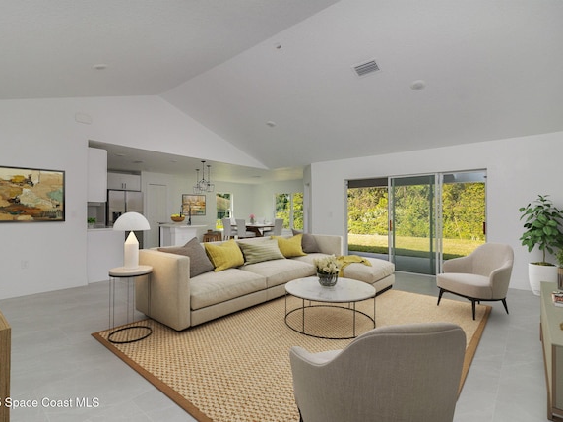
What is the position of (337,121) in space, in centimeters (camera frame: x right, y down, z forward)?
(101, -163, 546)

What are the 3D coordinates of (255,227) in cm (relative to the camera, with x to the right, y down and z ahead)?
(-85, 54, 971)

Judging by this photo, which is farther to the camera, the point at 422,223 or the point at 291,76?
the point at 422,223

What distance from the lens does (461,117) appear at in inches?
183

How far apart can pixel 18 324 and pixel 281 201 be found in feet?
29.6

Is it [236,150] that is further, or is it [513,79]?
[236,150]

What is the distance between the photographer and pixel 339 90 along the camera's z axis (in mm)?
4615

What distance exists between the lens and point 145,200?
8.71m

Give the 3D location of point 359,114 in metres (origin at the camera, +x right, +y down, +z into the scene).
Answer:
(1.33, -1.64, 5.11)

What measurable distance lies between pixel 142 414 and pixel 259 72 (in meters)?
4.38

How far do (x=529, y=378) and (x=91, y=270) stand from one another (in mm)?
5861

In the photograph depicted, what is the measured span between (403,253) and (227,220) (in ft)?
16.9

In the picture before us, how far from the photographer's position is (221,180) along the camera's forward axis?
429 inches

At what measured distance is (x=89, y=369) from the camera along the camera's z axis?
234 centimetres

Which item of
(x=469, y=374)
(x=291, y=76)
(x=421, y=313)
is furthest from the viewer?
(x=291, y=76)

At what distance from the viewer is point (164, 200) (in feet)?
30.3

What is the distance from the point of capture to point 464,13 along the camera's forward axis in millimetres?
3040

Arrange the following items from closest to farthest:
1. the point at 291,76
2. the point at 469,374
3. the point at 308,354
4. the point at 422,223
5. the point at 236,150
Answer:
the point at 308,354 → the point at 469,374 → the point at 291,76 → the point at 422,223 → the point at 236,150

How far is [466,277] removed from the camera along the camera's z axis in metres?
3.71

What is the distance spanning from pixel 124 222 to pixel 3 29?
71.2 inches

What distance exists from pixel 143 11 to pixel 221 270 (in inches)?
111

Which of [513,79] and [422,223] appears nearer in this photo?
[513,79]

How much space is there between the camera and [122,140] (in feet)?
17.5
